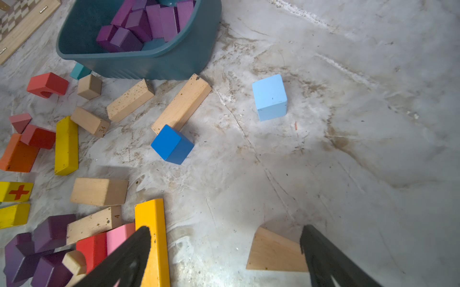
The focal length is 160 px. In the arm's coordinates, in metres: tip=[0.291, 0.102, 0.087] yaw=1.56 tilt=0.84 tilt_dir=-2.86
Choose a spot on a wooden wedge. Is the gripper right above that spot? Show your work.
Wooden wedge: at (273, 251)
Going straight down, the gripper lands at: (250, 221)
Error right in the picture ≈ 0.022 m
Error up in the picture ≈ -0.016 m
Picture right, in the arm's axes = (cos(yaw), sin(yaw)) = (cos(1.56), sin(1.56)) = (0.011, 1.000)
Picture up, in the arm's axes = (-sin(yaw), cos(yaw)) = (-1.000, 0.011)
Move = error right × picture right + error up × picture up = 0.022 × (0.011, 1.000) + (-0.016) × (-1.000, 0.011) = (0.016, 0.022) m
Target = tip + move = (0.291, 0.102) + (0.016, 0.022) = (0.307, 0.124) m
Distance to move = √(0.016² + 0.022²) = 0.027 m
Lined up (within 0.02 m)? 0.027 ≥ 0.02, so no
